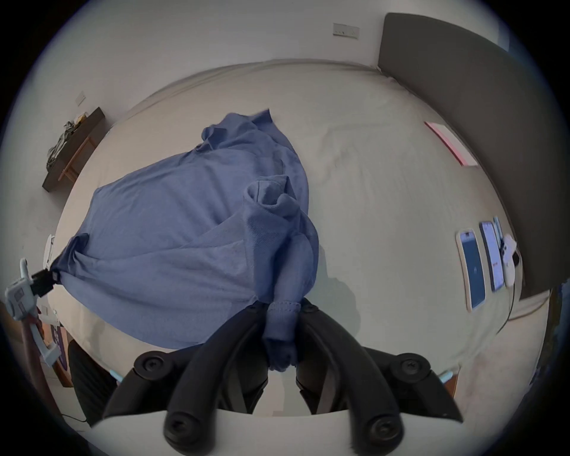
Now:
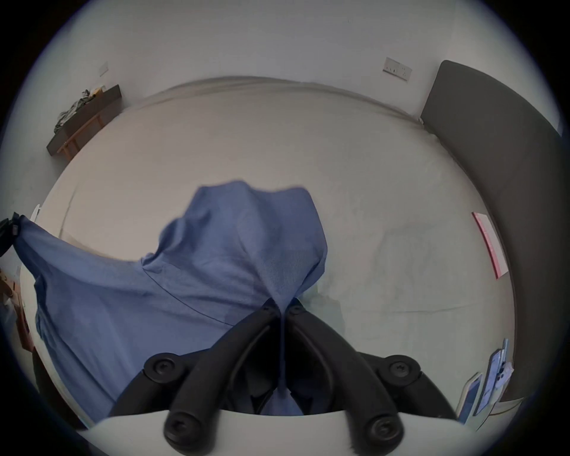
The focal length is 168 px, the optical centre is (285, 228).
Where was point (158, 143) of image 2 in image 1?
[166, 126]
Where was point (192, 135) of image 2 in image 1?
[192, 114]
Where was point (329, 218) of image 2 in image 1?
[292, 128]
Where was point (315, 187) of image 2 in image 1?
[281, 117]
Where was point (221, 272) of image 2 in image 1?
[234, 156]
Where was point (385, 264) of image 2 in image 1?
[332, 141]
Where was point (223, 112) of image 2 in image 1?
[209, 96]
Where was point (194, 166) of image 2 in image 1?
[202, 127]
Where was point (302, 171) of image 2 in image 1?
[272, 111]
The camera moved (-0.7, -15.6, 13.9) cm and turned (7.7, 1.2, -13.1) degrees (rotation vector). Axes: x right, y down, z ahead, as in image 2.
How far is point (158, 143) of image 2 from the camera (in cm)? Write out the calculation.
Same point in image 1: (166, 126)
Lens distortion: too large to triangulate
Depth by eye ≈ 31.1 cm
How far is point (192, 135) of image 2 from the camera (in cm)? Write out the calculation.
Same point in image 1: (192, 114)
Lens distortion: too large to triangulate
Depth by eye ≈ 32.5 cm
